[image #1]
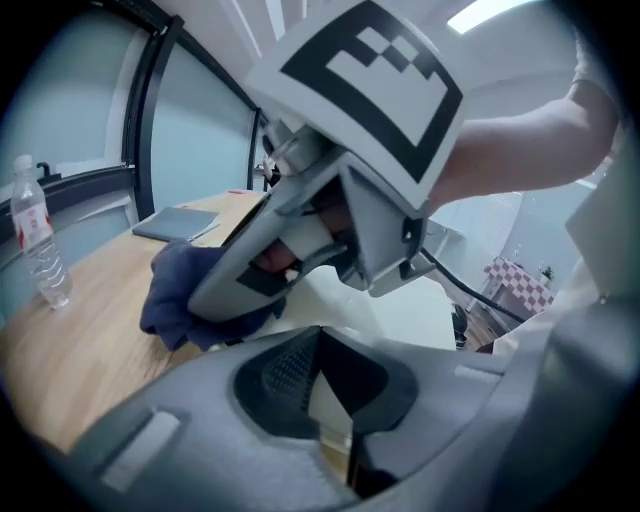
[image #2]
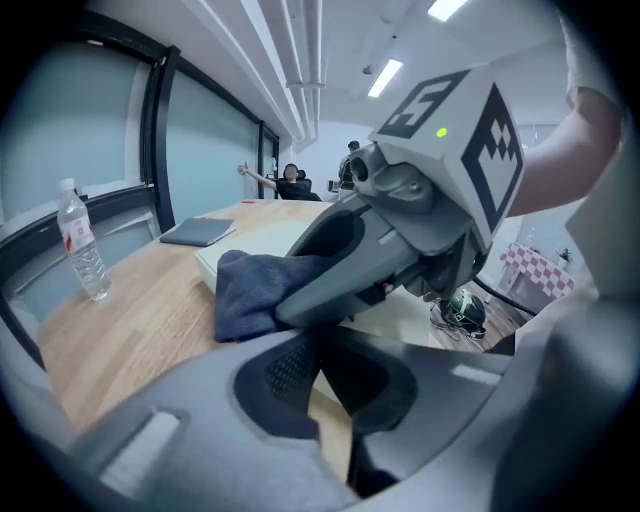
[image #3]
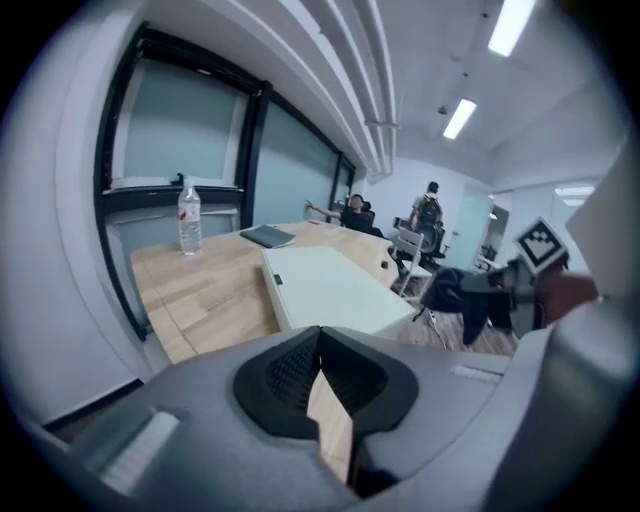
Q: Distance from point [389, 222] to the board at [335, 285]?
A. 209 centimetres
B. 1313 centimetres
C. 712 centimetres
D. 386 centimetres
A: D.
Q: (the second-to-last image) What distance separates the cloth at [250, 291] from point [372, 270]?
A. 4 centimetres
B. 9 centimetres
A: B.
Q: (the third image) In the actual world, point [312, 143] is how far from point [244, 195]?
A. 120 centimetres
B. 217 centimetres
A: A.
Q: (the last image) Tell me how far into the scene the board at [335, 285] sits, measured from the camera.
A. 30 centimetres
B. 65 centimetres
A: A.
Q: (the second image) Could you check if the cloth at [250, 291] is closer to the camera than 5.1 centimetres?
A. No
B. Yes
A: A.
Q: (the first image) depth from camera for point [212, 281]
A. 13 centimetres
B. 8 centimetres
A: B.
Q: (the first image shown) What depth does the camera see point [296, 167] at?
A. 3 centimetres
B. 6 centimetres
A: B.
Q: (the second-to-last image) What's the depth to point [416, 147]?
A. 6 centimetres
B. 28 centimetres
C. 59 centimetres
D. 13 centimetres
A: A.
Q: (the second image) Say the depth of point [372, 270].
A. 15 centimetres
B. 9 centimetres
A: B.
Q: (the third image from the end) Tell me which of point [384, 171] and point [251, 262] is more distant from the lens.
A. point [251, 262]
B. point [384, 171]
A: A.
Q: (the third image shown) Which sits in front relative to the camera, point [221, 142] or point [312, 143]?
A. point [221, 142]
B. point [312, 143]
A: A.
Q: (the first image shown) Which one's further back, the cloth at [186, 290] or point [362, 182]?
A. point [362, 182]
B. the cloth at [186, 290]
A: B.
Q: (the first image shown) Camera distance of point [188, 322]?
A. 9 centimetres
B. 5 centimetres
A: A.
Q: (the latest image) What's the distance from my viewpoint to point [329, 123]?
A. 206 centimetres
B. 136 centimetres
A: B.
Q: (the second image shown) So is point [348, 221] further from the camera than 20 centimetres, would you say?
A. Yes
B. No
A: B.
